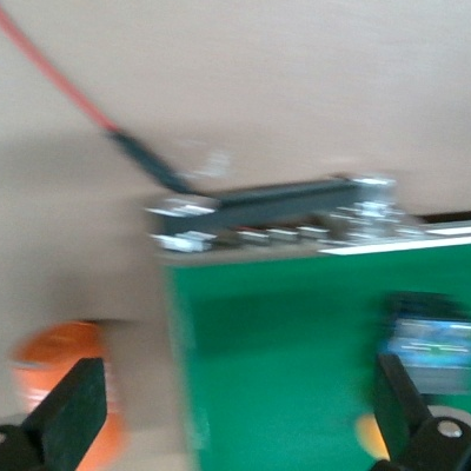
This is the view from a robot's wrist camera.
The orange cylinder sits 153 millimetres from the gripper's fingertips.
